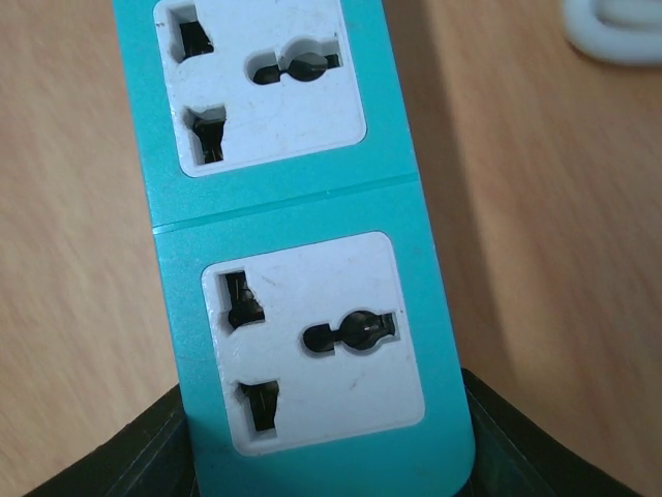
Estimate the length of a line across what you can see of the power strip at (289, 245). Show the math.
Physical size ≈ 4.7 cm
Endpoints: (160, 269), (428, 221)
Size in the image = sqrt((428 - 160)^2 + (269 - 221)^2) = 272 px
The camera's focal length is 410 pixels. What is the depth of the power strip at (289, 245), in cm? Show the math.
Distance from the camera = focal length * physical size / size in the image = 410 * 4.7 / 272 = 7.1 cm
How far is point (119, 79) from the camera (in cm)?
10.8
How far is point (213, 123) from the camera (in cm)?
7.7
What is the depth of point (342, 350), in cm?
6.9
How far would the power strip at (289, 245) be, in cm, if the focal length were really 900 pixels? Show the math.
Distance from the camera = focal length * physical size / size in the image = 900 * 4.7 / 272 = 15.6 cm
